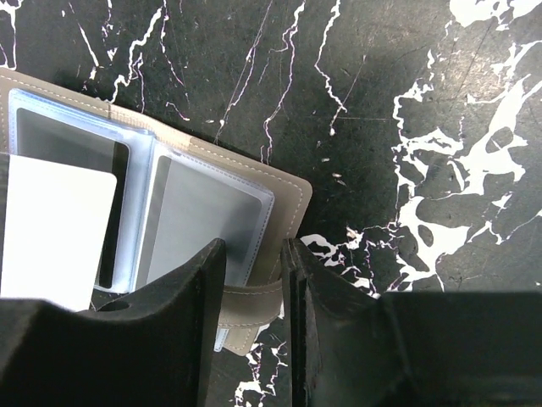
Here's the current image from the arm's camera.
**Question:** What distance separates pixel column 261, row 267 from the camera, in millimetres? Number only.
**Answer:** 155

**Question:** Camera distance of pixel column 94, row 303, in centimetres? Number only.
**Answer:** 21

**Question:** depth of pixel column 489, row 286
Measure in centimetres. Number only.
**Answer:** 13

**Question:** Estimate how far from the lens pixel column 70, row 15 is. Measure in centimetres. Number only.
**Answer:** 15

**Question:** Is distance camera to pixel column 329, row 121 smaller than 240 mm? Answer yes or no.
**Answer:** Yes.

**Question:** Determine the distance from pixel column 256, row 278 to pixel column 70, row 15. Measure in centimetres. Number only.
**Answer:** 15

